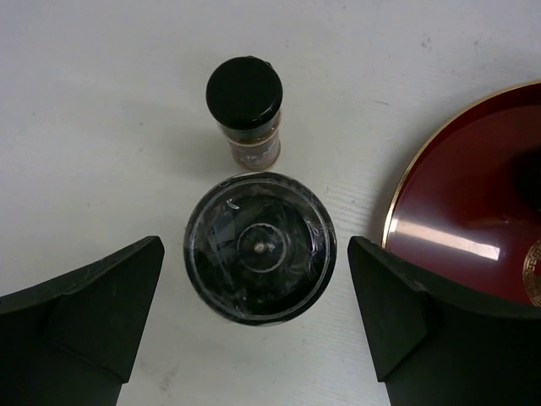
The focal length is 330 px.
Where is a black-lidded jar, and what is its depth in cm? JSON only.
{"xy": [245, 90], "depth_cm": 17.1}
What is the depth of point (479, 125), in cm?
26.6
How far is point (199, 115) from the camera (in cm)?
28.1
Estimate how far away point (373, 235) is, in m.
0.262
